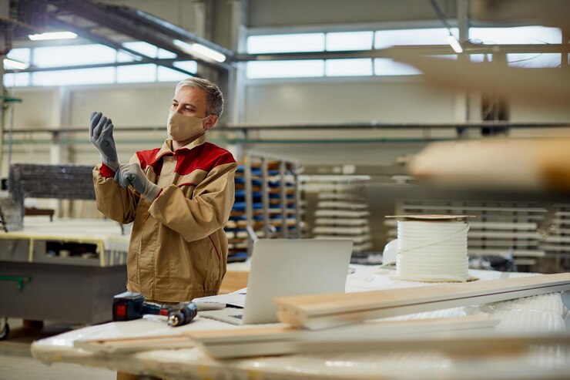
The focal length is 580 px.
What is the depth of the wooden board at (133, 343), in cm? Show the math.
Edge pixels: (75, 347), (190, 339)
Real size ≈ 28.7 cm
Size in the image = √((190 − 75)² + (347 − 339)²) = 115 px
Depth = focal length × real size ÷ size in the image = 580 × 28.7 ÷ 115 = 144.7 cm
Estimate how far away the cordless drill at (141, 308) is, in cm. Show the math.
Edge pixels: (112, 305), (197, 313)
Real size ≈ 25.6 cm
Size in the image = √((197 − 112)² + (313 − 305)²) = 85 px
Depth = focal length × real size ÷ size in the image = 580 × 25.6 ÷ 85 = 174.7 cm
